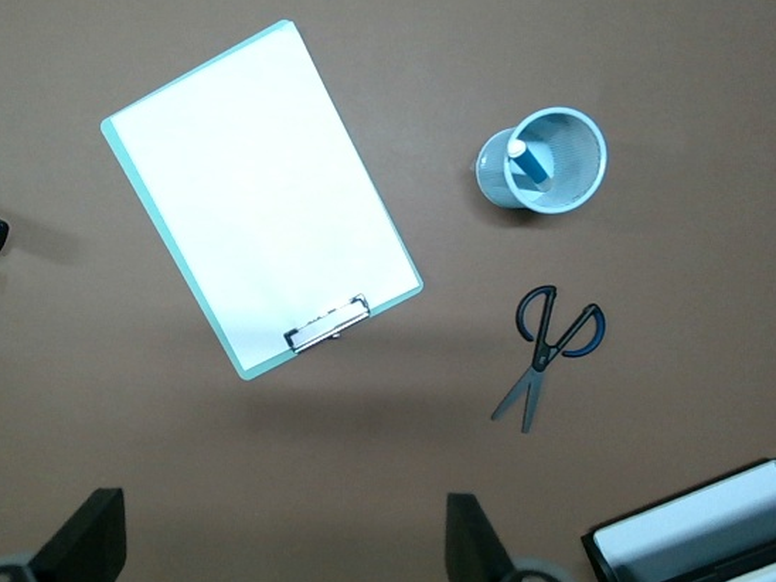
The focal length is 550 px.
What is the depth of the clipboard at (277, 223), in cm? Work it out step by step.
True size ≈ 30.9 cm
Opposite edges: (193, 70), (338, 334)
Size in pixels = √((338 - 193)² + (334 - 70)²) = 301 px
Depth = focal length × true size / size in pixels = 550 × 30.9 / 301 = 56.5 cm
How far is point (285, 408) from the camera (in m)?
0.60
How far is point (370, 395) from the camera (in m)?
0.60
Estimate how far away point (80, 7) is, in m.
0.55
